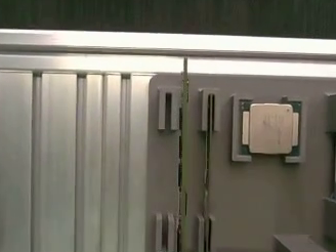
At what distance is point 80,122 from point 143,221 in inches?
4.20

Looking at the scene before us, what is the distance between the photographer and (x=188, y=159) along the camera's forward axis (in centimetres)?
35.7

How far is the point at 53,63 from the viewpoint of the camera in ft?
1.192

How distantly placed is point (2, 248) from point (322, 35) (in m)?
1.148

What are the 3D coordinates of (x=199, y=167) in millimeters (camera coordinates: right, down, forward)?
(28, 37, 358)

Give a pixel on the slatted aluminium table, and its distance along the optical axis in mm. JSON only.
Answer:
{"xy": [65, 157], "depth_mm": 363}

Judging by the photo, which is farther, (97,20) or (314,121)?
(97,20)

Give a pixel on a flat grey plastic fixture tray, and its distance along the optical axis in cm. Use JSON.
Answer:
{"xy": [269, 230], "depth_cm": 36.2}

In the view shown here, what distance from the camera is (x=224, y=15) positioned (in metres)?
1.225

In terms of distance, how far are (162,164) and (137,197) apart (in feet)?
0.123

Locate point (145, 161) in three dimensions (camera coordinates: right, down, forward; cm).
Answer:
(-2.0, 3.2, 36.3)

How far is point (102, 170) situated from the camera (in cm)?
36.4

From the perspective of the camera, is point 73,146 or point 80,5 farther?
point 80,5

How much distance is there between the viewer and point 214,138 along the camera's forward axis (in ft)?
1.183

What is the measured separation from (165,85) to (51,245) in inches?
6.97

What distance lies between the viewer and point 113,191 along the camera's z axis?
364 millimetres

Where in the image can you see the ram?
[185, 148]

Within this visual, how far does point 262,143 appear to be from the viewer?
34.9cm

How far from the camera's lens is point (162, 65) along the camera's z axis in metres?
0.369
